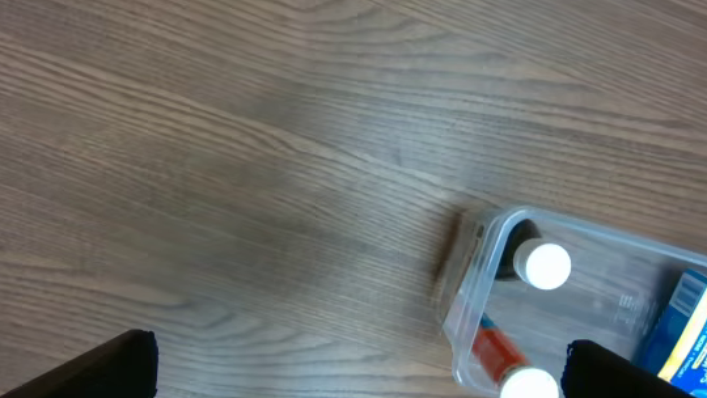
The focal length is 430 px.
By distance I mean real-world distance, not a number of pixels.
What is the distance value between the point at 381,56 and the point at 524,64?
125mm

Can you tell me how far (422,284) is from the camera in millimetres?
375

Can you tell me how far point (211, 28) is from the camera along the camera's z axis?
1.123 feet

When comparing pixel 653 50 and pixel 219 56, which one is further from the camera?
pixel 653 50

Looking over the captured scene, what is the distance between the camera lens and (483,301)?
276 millimetres

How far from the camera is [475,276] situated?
286mm

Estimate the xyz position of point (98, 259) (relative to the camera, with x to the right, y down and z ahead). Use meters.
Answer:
(-0.210, 0.050, 0.351)

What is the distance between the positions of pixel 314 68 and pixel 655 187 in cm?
32.7

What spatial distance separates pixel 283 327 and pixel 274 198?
113mm

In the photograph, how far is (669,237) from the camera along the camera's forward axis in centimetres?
39.2

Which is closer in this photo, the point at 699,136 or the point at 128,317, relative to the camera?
the point at 128,317

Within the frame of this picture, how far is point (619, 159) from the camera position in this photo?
38.0 centimetres

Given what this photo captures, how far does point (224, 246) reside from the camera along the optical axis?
1.175 ft

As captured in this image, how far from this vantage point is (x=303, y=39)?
34.9 cm

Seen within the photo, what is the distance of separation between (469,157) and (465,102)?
47mm

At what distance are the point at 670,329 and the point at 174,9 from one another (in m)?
0.500

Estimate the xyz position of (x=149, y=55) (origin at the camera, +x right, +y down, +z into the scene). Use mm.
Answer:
(-162, -114, 340)

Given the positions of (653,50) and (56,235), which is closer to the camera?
(56,235)

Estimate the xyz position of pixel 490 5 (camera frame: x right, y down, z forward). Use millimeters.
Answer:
(116, -164, 359)

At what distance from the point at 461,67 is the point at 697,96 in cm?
22.4

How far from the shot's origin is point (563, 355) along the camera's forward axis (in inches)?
15.45
